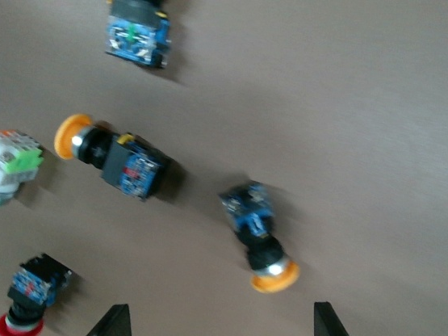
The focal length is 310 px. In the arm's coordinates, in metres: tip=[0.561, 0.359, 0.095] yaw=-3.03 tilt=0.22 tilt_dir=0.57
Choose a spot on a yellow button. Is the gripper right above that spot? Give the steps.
Yellow button: pixel (259, 234)
Where the gripper would land: (246, 256)
Error right in the picture ≈ 0.011 m
Error up in the picture ≈ 0.019 m
Picture right, in the arm's axes = (cos(yaw), sin(yaw)) = (cos(-3.03), sin(-3.03)) = (-0.994, -0.111)
Picture up, in the arm's axes = (-sin(yaw), cos(yaw)) = (0.111, -0.994)
Move = error right · picture right + error up · picture up = 0.011 · (-0.994, -0.111) + 0.019 · (0.111, -0.994) = (-0.009, -0.020) m
Goal = tip + move = (0.561, 0.359) + (-0.009, -0.020) = (0.552, 0.339) m
Distance to move = √((-0.009)² + (-0.020)²) = 0.022 m
Lined up (within 0.02 m)? 0.022 ≥ 0.02, so no
